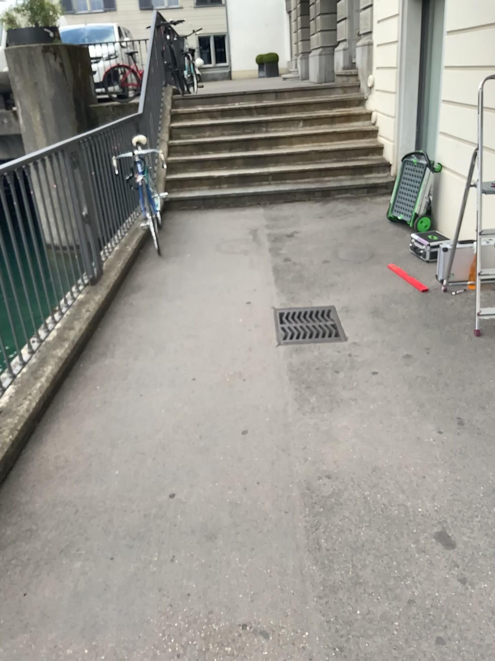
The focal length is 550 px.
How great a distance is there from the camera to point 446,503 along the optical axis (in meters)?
2.06

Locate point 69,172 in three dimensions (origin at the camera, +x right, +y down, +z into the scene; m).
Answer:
(-1.16, -0.98, 3.62)

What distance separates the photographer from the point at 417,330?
11.3 ft

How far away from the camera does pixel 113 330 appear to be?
3.69 metres

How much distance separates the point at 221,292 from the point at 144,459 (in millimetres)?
2034

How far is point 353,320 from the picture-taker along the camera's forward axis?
144 inches

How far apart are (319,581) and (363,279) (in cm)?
288

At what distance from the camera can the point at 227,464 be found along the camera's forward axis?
2.35 metres

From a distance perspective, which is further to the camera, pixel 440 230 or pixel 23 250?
pixel 440 230

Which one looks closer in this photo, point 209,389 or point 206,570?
point 206,570

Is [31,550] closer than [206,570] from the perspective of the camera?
No

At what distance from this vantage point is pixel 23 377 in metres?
2.79

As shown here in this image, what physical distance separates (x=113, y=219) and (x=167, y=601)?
3.63 metres

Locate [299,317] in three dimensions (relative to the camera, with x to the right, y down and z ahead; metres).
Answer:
(0.35, -0.04, 3.71)

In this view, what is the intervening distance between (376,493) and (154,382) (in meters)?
1.39

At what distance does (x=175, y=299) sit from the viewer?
4148 millimetres

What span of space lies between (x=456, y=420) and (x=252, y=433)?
0.93 meters

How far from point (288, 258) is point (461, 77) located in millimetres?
1951

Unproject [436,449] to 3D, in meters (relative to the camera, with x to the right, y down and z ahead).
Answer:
(0.80, 0.53, 2.35)

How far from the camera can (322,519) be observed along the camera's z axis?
2.03 metres

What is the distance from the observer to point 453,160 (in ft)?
15.2

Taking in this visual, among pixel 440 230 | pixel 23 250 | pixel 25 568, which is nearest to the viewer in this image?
pixel 25 568

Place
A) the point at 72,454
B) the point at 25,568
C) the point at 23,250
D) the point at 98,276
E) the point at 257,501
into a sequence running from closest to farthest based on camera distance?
the point at 25,568 → the point at 257,501 → the point at 72,454 → the point at 23,250 → the point at 98,276
